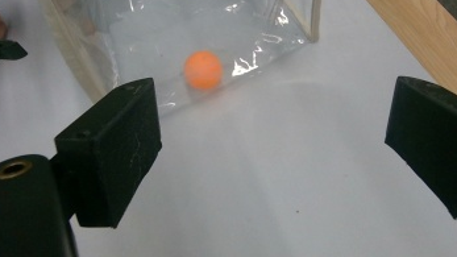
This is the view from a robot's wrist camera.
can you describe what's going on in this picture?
a black gripper is open over a plain white surface. ahead of it there's a small orange ball by some clear, crinkly plastic, and a strip of light wood shows in the top right corner.

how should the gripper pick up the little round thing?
gently, from both sides

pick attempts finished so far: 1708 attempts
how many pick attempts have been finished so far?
1708 attempts have been finished so far.

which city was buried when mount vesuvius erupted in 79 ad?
pompeii was buried by the eruption, along with nearby towns like herculaneum.

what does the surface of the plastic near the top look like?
clear and shiny, with wrinkles

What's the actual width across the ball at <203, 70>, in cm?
4.2 cm

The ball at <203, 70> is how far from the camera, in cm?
32.4 cm

